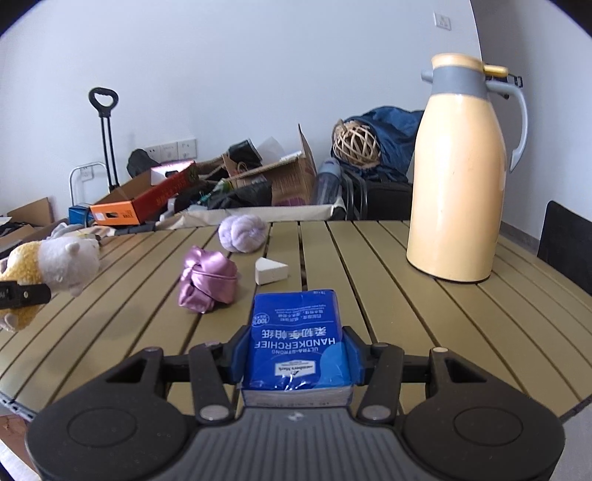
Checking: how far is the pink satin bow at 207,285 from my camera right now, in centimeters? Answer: Roughly 28.8 centimeters from the viewpoint.
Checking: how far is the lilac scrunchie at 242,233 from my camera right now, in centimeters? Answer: Roughly 42.1 centimeters from the viewpoint.
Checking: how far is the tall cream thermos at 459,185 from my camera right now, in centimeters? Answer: Roughly 28.6 centimeters from the viewpoint.
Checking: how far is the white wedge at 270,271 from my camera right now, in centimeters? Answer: Roughly 35.5 centimeters from the viewpoint.
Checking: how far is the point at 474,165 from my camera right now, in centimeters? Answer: Roughly 26.8 centimeters from the viewpoint.
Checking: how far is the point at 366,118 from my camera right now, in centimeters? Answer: Roughly 91.0 centimeters from the viewpoint.
